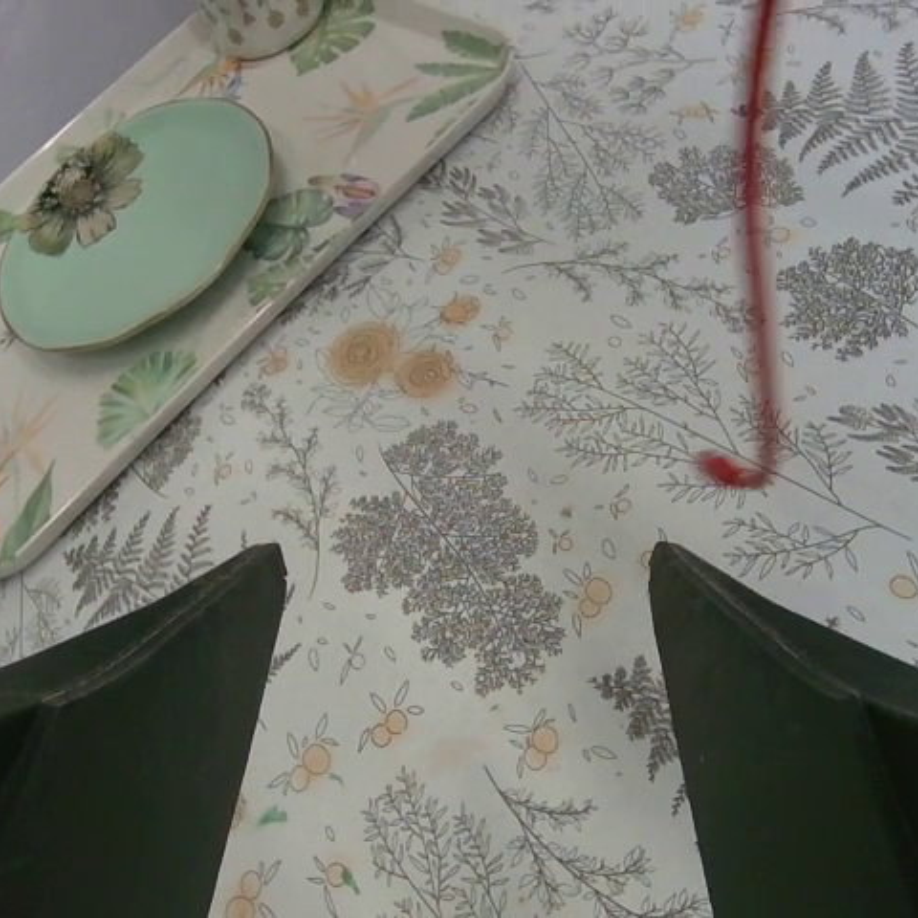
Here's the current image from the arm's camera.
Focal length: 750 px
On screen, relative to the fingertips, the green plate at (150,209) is higher.
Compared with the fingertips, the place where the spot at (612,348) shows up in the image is higher.
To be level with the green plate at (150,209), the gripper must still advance 35 centimetres.
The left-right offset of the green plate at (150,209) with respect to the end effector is 21 centimetres left.
